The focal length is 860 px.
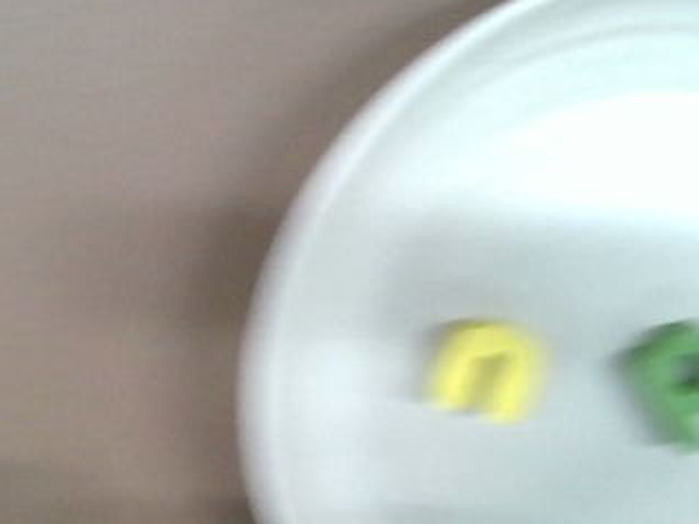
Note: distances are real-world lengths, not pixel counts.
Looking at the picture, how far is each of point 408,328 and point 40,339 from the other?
0.093m

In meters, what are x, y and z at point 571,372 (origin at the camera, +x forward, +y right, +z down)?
(0.229, 0.057, 0.029)

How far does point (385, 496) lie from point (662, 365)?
78mm

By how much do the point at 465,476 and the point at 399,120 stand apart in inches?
3.84

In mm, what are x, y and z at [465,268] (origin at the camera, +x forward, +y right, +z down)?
(218, 28, 2)

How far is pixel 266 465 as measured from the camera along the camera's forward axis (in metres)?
0.197

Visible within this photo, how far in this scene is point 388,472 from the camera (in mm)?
224

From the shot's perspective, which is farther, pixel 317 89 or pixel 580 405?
pixel 580 405

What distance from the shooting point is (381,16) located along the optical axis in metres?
0.208

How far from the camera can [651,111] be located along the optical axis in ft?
0.714

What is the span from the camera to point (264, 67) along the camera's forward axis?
20.6cm

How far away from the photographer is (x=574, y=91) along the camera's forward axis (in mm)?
212

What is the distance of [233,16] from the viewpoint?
7.99 inches

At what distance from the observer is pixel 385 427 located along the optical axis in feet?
0.728

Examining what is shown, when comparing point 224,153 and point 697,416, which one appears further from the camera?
point 697,416

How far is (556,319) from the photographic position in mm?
225

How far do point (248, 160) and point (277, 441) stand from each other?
0.223 ft

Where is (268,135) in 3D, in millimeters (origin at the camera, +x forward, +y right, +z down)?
(209, -20, -30)

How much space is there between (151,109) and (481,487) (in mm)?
130

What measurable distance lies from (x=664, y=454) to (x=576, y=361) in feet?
0.127

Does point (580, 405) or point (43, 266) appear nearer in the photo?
point (43, 266)
